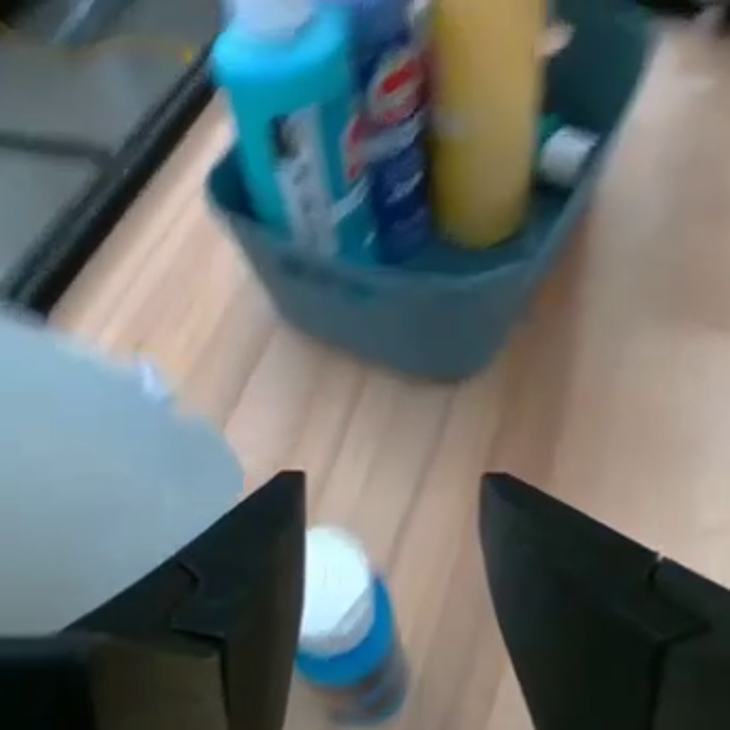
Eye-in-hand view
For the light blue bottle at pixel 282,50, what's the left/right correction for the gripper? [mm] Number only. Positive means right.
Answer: -28
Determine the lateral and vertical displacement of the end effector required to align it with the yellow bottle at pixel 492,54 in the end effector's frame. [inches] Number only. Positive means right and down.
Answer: [+2.1, -3.4]
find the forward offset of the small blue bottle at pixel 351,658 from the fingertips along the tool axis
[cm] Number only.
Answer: 4.9
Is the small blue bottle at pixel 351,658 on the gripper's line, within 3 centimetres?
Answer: no
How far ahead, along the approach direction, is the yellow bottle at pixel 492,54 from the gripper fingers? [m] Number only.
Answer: 0.208
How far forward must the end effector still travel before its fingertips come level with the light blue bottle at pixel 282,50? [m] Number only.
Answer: 0.164
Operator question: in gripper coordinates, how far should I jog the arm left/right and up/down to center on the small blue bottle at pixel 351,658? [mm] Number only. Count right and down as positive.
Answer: [-6, +72]
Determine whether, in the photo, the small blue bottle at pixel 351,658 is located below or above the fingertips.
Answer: below
